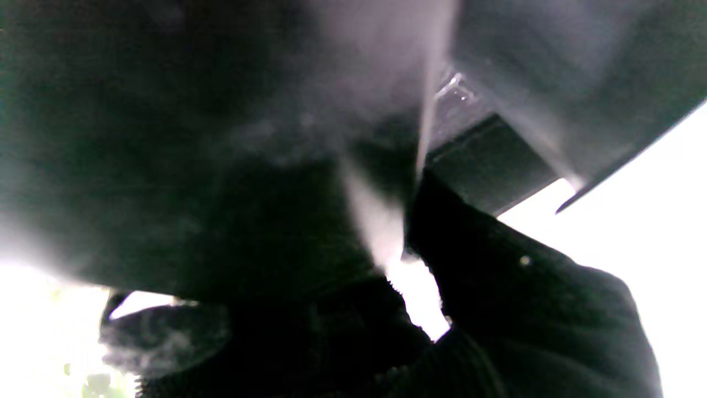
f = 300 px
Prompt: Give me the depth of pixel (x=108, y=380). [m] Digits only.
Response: 0.513

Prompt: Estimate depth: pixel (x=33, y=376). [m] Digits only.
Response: 0.504

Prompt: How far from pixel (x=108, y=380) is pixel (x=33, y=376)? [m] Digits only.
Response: 0.127

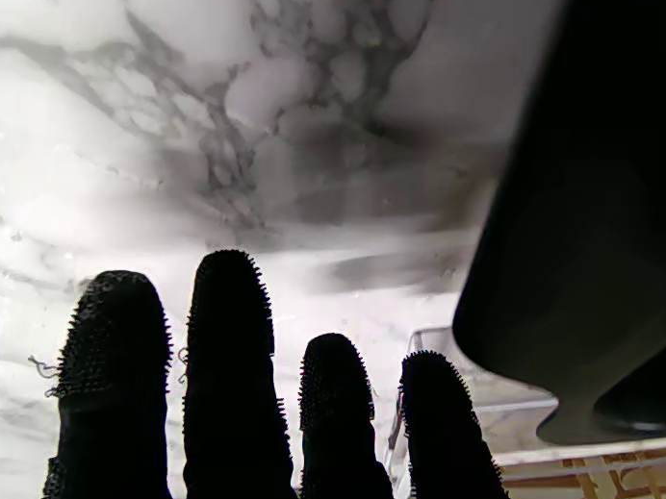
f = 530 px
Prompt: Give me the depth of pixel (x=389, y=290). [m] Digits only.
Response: 0.183

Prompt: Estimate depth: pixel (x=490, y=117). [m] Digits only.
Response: 0.117

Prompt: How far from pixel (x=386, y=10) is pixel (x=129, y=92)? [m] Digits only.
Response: 0.052

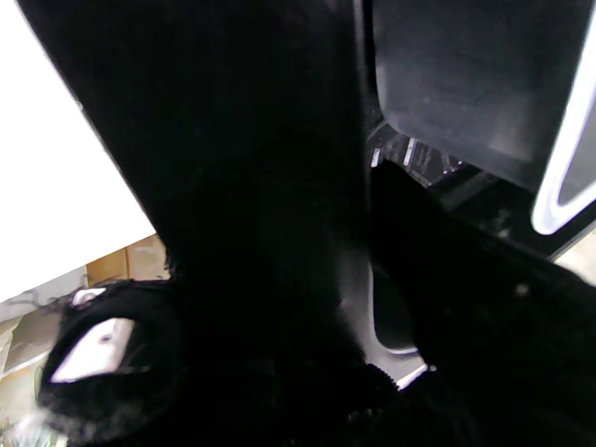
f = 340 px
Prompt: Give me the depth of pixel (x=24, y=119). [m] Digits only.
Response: 0.271

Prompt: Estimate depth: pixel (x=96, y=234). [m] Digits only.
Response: 0.443

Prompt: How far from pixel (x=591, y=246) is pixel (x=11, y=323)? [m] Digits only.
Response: 1.241

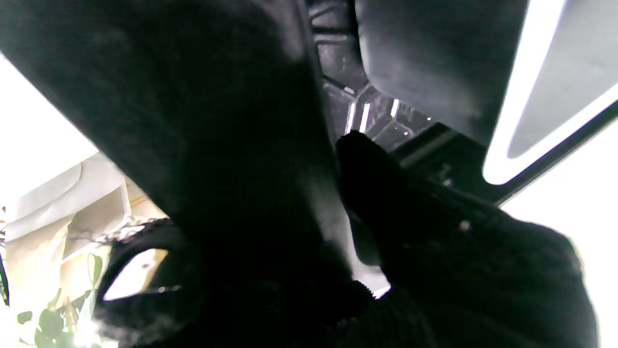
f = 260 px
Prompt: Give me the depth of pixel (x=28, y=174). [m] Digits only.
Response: 0.361

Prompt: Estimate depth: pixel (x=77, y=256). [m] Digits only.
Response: 0.553

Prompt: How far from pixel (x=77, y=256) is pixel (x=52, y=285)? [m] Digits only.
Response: 0.068

